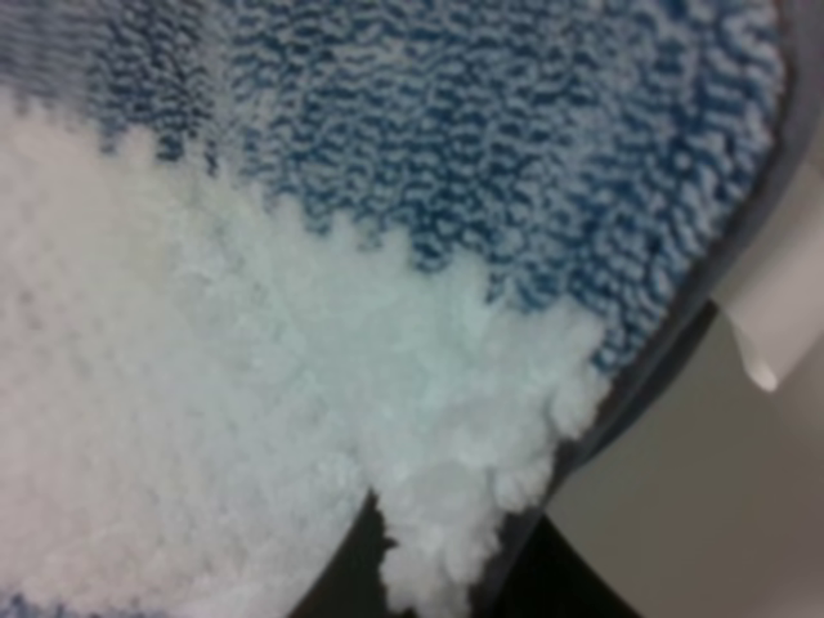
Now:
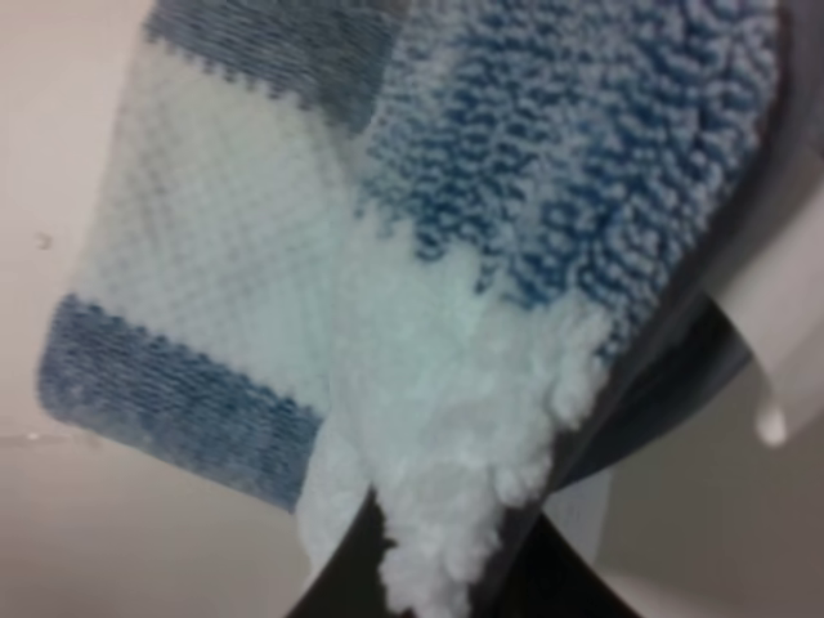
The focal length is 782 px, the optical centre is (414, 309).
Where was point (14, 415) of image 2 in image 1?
out of view
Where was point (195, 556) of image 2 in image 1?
out of view
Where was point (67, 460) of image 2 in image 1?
out of view
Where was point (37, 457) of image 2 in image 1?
out of view
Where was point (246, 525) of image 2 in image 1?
out of view
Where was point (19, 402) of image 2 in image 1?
out of view
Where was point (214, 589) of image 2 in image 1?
out of view
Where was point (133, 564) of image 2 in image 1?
out of view
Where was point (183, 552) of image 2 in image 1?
out of view
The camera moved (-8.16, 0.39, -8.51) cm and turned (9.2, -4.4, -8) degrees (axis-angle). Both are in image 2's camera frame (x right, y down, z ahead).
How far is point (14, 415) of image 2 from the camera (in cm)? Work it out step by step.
Same point in image 1: out of view, so can't triangulate
Estimated depth: about 31.4 cm
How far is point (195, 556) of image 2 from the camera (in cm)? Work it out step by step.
Same point in image 1: out of view, so can't triangulate
Estimated depth: about 29.6 cm
